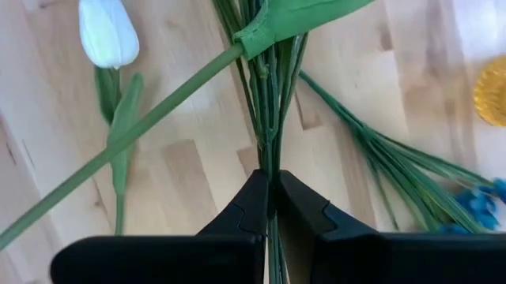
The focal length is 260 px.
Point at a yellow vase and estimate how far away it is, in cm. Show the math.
Pixel: (491, 85)
Endpoints: (489, 63), (489, 122)
Size in pixels = 122 - 63 = 59 px
Real size ~ 4.9 cm
Depth = focal length * real size / size in pixels = 260 * 4.9 / 59 = 21.6 cm
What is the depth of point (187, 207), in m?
0.216
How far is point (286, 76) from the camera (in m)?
0.106
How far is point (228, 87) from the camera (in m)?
0.202
